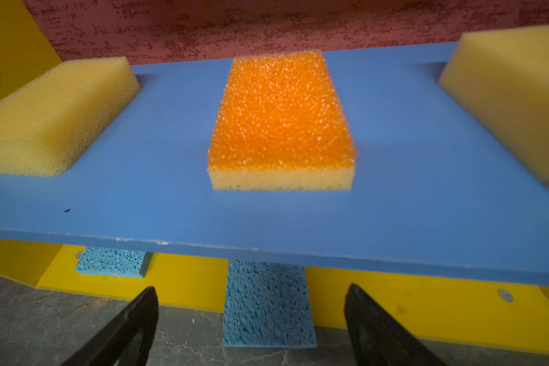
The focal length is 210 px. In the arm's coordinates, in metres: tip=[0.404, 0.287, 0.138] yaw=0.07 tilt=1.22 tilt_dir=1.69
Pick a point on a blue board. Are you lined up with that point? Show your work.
Blue board: pixel (147, 209)
Where the gripper would land if it went straight down: (263, 339)
Gap right in the picture ≈ -0.048 m
Gap up in the picture ≈ 0.037 m
Picture right, in the arm's axes = (cos(yaw), sin(yaw)) = (cos(0.07), sin(0.07)) = (0.998, 0.070)
Picture up, in the arm's axes = (-sin(yaw), cos(yaw)) = (-0.070, 0.998)
Move = gap right × picture right + gap up × picture up = -0.048 × (0.998, 0.070) + 0.037 × (-0.070, 0.998) = (-0.050, 0.034) m
Goal = tip + move = (0.404, 0.287) + (-0.050, 0.034) = (0.354, 0.321) m
Length of the move = √((-0.050)² + 0.034²) = 0.060 m
Lined up (within 0.02 m)? 0.060 ≥ 0.02, so no
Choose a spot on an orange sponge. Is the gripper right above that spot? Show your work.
Orange sponge: pixel (278, 112)
Where the gripper would land if it went straight down: (263, 339)
Gap right in the picture ≈ 0.024 m
Gap up in the picture ≈ 0.075 m
Picture right, in the arm's axes = (cos(yaw), sin(yaw)) = (cos(0.07), sin(0.07)) = (0.998, 0.070)
Picture up, in the arm's axes = (-sin(yaw), cos(yaw)) = (-0.070, 0.998)
Move = gap right × picture right + gap up × picture up = 0.024 × (0.998, 0.070) + 0.075 × (-0.070, 0.998) = (0.019, 0.077) m
Goal = tip + move = (0.404, 0.287) + (0.019, 0.077) = (0.423, 0.364) m
Length of the move = √(0.019² + 0.077²) = 0.079 m
Lined up (within 0.02 m)? 0.079 ≥ 0.02, so no
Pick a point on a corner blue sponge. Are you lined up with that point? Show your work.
Corner blue sponge: pixel (111, 260)
Where the gripper would land if it went straight down: (263, 339)
Gap right in the picture ≈ -0.158 m
Gap up in the picture ≈ 0.067 m
Picture right, in the arm's axes = (cos(yaw), sin(yaw)) = (cos(0.07), sin(0.07)) = (0.998, 0.070)
Picture up, in the arm's axes = (-sin(yaw), cos(yaw)) = (-0.070, 0.998)
Move = gap right × picture right + gap up × picture up = -0.158 × (0.998, 0.070) + 0.067 × (-0.070, 0.998) = (-0.162, 0.056) m
Goal = tip + move = (0.404, 0.287) + (-0.162, 0.056) = (0.242, 0.343) m
Length of the move = √((-0.162)² + 0.056²) = 0.171 m
Lined up (within 0.02 m)? 0.171 ≥ 0.02, so no
